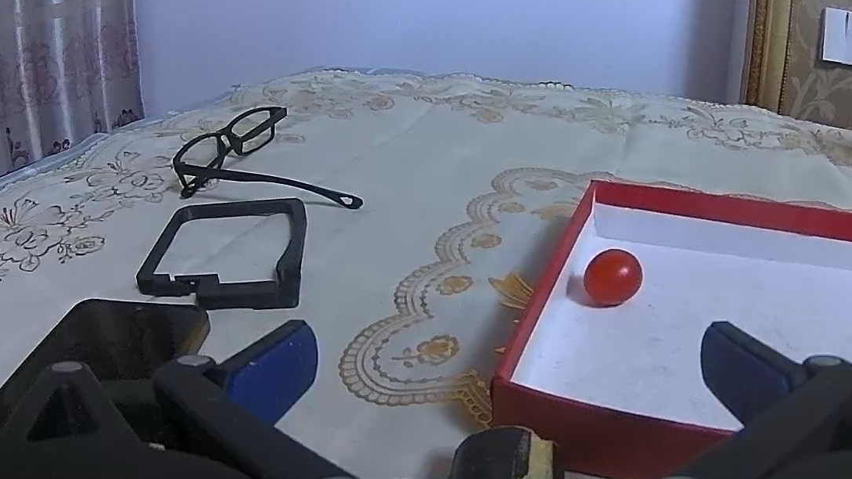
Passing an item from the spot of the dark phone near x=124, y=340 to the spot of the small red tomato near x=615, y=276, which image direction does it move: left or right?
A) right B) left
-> A
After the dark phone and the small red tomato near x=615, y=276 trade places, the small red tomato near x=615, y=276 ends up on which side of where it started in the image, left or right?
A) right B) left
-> B
